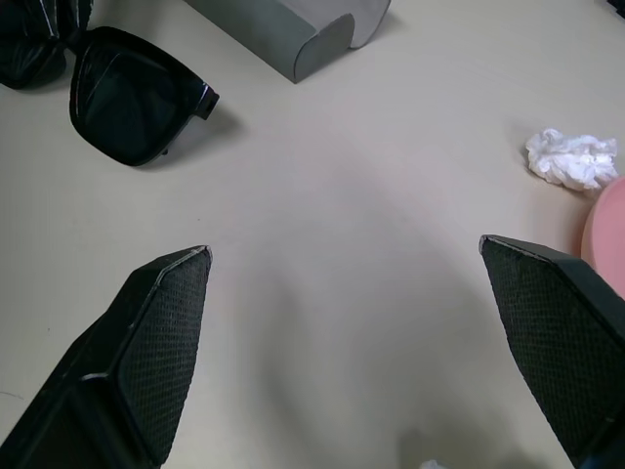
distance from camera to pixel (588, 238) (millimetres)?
188
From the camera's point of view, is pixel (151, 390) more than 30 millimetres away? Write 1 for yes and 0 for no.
1
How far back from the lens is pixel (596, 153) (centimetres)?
22
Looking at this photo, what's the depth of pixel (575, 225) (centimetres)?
22
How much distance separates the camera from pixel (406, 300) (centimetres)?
17
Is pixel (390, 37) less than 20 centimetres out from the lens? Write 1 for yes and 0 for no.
0
